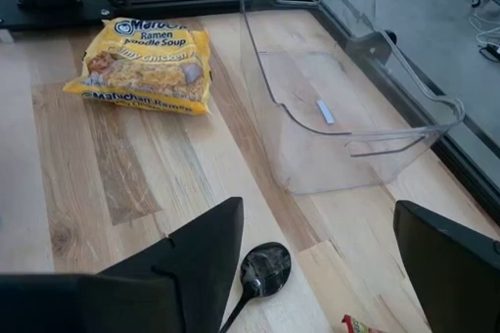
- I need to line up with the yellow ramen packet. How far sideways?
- It comes to 158 millimeters to the left.
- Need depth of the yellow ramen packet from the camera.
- It's 320 millimeters away.
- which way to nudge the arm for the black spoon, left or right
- I'm going with left.
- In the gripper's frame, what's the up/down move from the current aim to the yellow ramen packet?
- Estimate: 27 millimeters up.
